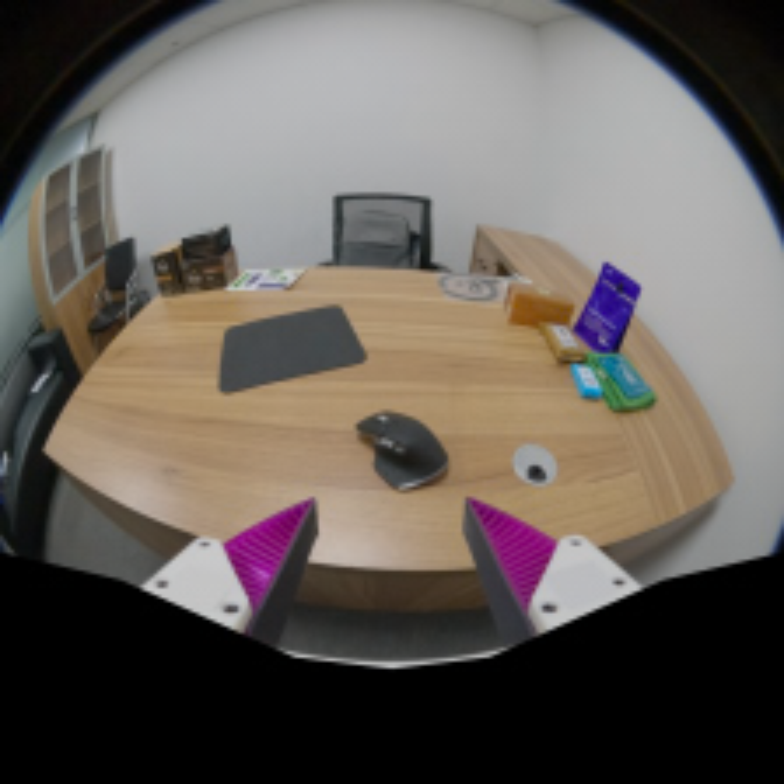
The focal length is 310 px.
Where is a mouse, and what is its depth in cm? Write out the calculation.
Position in the image: (411, 456)
Edges: (375, 460), (432, 434)
Span in the image = √((432 - 375)² + (460 - 434)²) = 63 px
True span ≈ 7.6 cm
Depth = focal length × true span / span in the image = 310 × 7.6 / 63 = 37.4 cm
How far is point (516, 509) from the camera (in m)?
0.329
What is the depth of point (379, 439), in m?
0.355
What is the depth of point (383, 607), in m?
0.683
